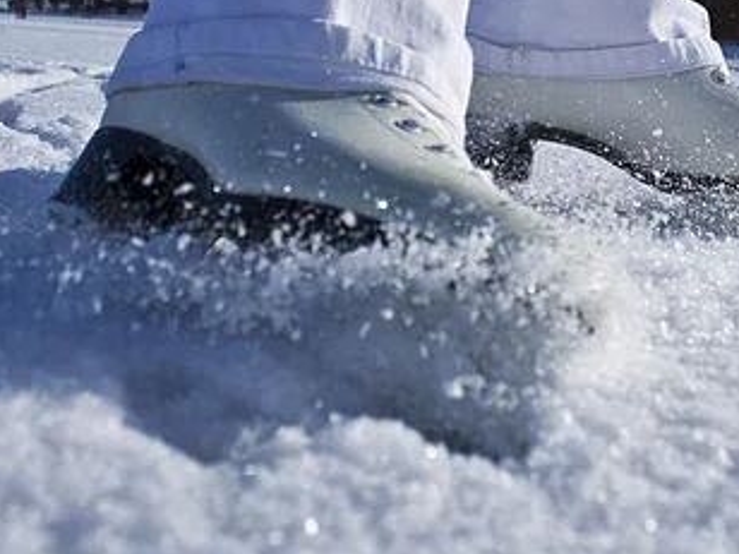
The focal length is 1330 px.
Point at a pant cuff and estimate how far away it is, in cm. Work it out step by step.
Pixel: (289, 61)
Endpoints: (130, 46), (471, 75)
Size in the image = √((471 - 130)² + (75 - 46)²) = 342 px
Real size ≈ 18.2 cm
Depth = focal length × real size / size in the image = 1330 × 18.2 / 342 = 70.8 cm
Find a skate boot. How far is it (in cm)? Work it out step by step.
Pixel: (281, 171)
Endpoints: (80, 157), (550, 224)
Size in the image = √((550 - 80)² + (224 - 157)²) = 475 px
Real size ≈ 23.7 cm
Depth = focal length × real size / size in the image = 1330 × 23.7 / 475 = 66.4 cm
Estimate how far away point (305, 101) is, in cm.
68.7
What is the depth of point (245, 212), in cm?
65.0
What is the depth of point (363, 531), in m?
0.454
